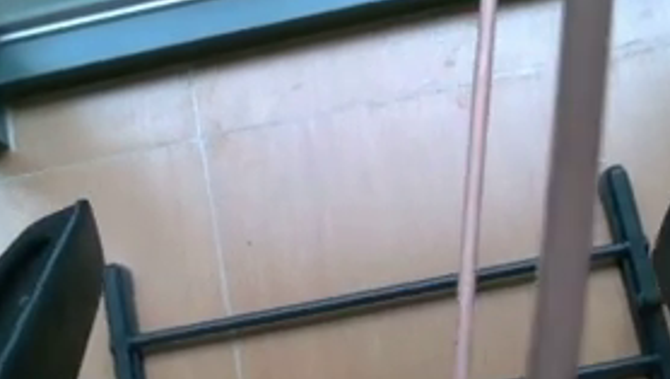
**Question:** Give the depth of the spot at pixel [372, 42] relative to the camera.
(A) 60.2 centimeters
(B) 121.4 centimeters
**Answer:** (B)

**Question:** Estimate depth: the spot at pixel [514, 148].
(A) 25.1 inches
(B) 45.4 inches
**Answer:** (B)

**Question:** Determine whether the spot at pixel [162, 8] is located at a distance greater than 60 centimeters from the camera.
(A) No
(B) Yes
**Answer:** (B)

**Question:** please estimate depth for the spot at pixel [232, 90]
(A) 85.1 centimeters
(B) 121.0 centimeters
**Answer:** (B)

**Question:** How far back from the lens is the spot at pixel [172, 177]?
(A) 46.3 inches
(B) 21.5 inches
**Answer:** (A)

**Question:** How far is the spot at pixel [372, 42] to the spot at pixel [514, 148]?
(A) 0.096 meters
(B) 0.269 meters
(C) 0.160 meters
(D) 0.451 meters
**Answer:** (B)

